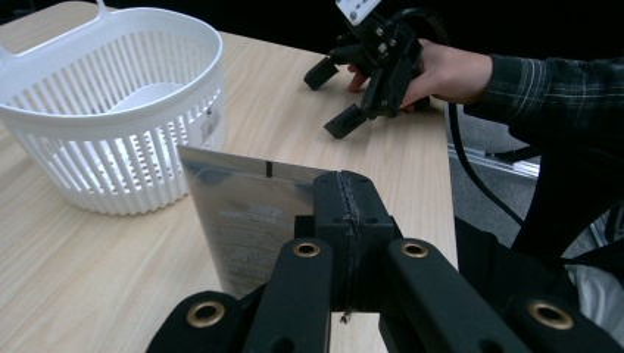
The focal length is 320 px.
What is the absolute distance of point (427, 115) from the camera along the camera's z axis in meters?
0.40

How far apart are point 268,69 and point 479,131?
1.38m

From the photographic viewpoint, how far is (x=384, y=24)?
0.29 m

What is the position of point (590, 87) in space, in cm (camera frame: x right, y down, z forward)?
(27.8, -8.9, 31.6)

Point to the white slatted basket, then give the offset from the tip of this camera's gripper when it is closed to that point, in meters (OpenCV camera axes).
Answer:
(111, 116), offset (-0.122, -0.041, 0.064)

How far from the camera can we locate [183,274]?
223mm

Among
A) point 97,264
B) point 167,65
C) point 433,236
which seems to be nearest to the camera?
point 97,264

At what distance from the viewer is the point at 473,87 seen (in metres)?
0.34

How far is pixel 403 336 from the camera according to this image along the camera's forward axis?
0.07 metres

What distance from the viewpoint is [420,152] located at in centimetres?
34.9

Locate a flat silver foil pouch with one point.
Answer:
(246,216)

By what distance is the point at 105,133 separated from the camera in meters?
0.18

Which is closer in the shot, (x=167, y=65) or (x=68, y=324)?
(x=68, y=324)

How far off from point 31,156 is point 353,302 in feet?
0.75

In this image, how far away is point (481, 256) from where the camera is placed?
355mm

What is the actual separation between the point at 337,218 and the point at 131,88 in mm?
300

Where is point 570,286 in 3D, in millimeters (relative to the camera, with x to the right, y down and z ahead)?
(275, 117, 338)

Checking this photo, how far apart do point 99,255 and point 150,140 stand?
0.09 m

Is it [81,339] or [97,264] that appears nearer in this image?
[81,339]
